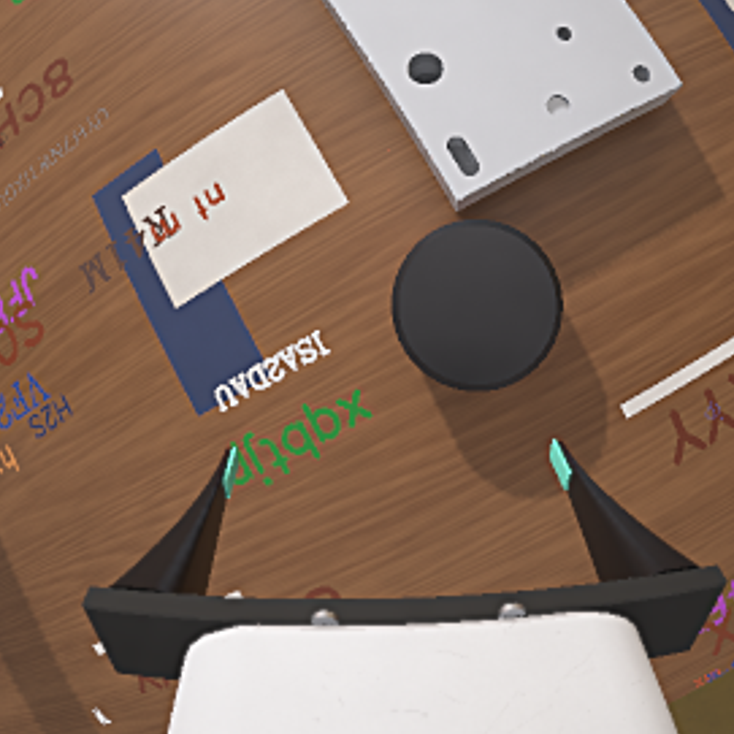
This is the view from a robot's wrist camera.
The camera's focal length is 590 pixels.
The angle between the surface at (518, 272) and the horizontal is 0 deg.
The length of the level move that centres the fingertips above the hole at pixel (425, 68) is 6.6 in.
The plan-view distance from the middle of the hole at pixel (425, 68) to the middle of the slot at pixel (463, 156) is 2.0 in.
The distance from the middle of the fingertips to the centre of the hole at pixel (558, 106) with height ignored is 6.4 in.
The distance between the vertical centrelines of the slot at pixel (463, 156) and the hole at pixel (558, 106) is 2.2 in.
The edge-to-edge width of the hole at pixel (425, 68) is 0.7 in.
